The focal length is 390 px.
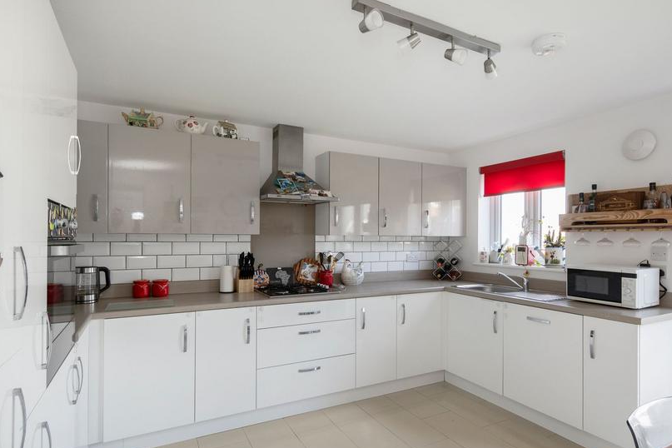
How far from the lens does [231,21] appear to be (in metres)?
1.89

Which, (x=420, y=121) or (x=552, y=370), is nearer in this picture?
(x=552, y=370)

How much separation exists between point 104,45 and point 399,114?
206cm

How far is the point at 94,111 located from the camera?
3.01 meters

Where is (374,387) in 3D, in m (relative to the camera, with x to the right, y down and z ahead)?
(0.34, 1.44, 3.40)

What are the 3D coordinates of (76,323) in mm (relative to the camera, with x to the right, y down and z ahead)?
(-1348, 519, 2064)

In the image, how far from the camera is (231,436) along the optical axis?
2738mm

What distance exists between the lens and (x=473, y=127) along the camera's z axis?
3.59 meters

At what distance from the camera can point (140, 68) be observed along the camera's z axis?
7.90 feet

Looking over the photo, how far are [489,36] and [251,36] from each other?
3.89ft

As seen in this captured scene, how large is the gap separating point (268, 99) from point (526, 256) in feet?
8.86

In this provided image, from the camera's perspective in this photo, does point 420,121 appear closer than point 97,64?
No

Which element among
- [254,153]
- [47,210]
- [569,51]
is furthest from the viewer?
[254,153]

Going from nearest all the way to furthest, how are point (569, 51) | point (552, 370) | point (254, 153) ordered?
point (569, 51) < point (552, 370) < point (254, 153)

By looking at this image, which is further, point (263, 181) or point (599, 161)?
point (263, 181)

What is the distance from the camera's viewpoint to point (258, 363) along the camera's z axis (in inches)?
113

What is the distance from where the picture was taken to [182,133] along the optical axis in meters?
2.99

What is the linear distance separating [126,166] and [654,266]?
3749 mm

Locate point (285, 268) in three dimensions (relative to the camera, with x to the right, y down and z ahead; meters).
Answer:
(-0.47, 0.42, 3.67)

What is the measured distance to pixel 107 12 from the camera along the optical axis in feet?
5.98

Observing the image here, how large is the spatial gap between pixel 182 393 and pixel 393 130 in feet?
9.04

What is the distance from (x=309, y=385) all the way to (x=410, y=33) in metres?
2.52

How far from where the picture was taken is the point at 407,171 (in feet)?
13.0
